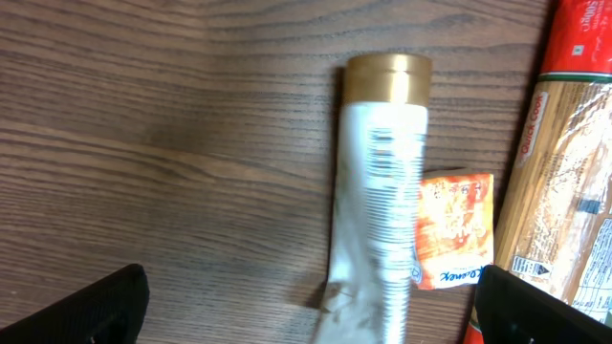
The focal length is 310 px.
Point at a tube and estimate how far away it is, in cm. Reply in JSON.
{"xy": [383, 116], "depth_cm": 16.8}
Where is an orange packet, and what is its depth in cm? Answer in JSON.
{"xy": [453, 247], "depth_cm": 20.0}
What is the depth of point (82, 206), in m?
0.200
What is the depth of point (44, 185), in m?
0.195
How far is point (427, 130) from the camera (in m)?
0.211
